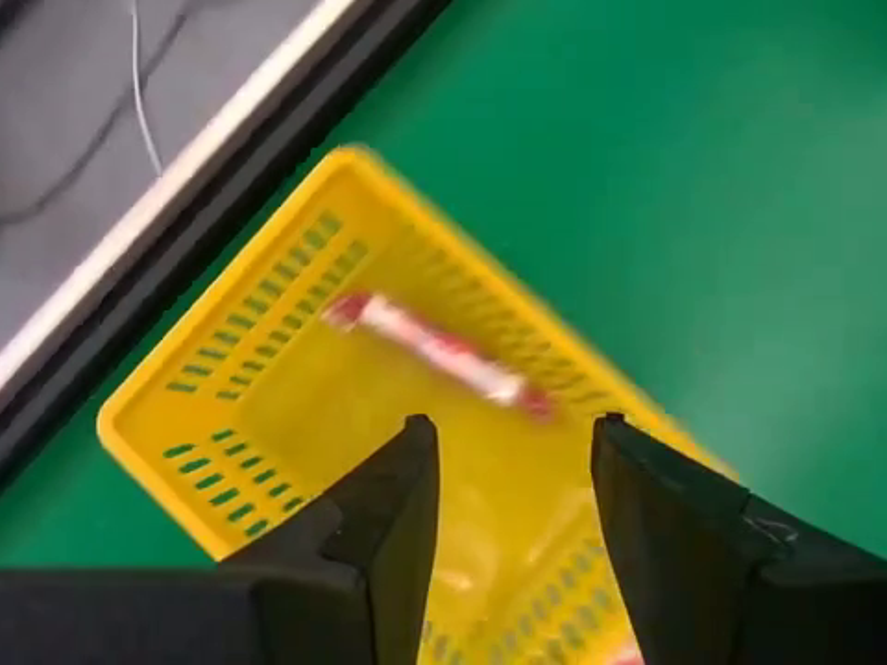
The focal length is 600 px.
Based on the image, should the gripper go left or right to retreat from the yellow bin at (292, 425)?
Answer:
right
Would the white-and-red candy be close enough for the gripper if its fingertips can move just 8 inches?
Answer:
yes
